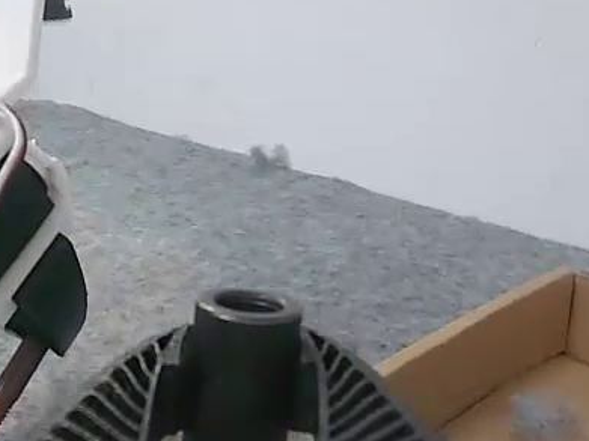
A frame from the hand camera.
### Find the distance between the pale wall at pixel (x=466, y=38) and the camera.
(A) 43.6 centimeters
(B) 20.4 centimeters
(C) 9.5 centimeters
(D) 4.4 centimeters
(A)

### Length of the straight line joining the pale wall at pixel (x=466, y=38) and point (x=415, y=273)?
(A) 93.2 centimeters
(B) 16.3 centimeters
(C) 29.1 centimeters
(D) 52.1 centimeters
(B)

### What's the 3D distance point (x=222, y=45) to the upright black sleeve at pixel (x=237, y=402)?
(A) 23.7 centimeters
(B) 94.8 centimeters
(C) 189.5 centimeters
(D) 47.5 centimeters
(D)

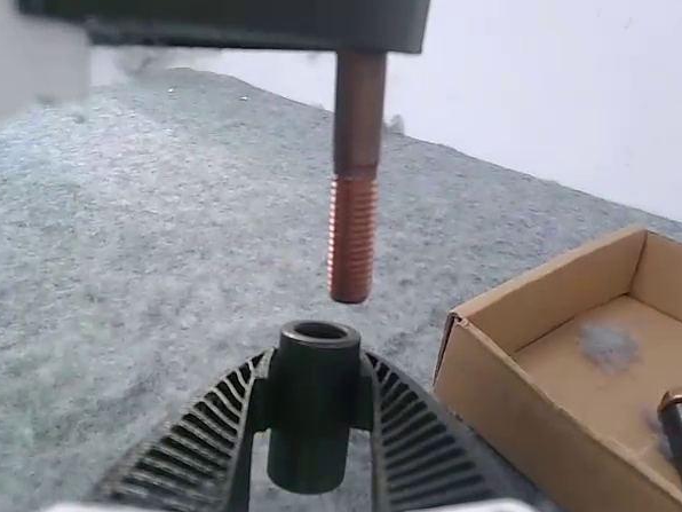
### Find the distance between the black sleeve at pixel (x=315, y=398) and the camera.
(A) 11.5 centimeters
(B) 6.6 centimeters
(A)

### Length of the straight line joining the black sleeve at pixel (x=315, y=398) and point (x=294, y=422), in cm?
0.7 centimeters

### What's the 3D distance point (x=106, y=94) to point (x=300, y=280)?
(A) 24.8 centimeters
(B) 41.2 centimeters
(B)

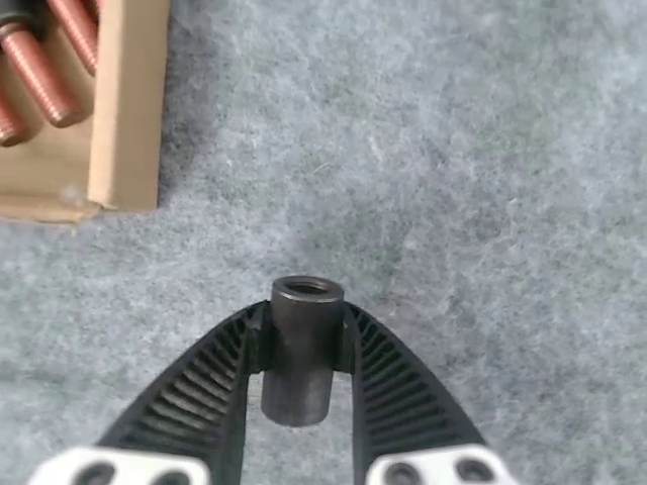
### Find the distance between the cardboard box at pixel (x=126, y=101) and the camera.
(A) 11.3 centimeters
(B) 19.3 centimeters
(A)

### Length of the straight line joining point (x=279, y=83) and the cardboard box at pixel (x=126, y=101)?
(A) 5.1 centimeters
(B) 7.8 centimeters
(A)

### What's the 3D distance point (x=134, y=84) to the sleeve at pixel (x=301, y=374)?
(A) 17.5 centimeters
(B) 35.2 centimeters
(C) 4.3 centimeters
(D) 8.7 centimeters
(D)

